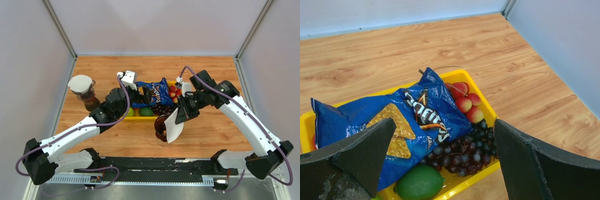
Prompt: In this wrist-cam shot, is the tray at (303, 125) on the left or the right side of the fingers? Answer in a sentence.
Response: To bring the tool in line with the tray at (303, 125), nudge it left.

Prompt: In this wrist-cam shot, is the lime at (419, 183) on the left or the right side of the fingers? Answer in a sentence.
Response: To bring the tool in line with the lime at (419, 183), nudge it left.

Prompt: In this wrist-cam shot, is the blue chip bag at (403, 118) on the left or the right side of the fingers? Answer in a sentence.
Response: To bring the tool in line with the blue chip bag at (403, 118), nudge it left.

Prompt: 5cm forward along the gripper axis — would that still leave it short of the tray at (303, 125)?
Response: yep

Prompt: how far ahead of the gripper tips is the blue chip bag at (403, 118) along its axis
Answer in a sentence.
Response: The fingertips would come level with the blue chip bag at (403, 118) after a forward move of 8.8cm.

